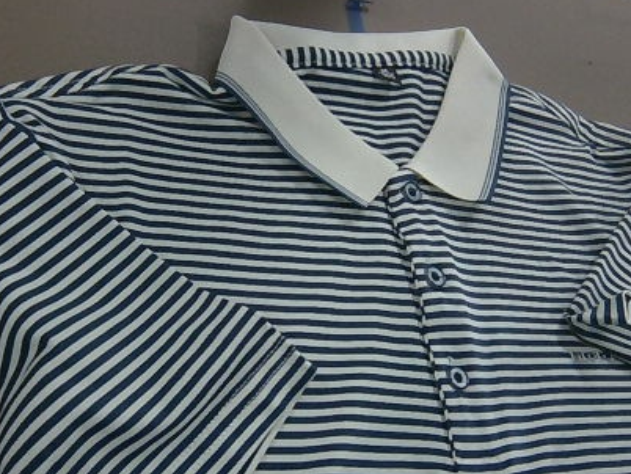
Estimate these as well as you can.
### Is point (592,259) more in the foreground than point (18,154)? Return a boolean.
False

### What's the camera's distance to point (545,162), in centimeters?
About 45.0 centimeters

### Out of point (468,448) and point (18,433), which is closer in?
Point (18,433)

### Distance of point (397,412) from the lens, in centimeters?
About 32.0 centimeters

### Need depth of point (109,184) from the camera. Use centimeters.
About 31.6 centimeters

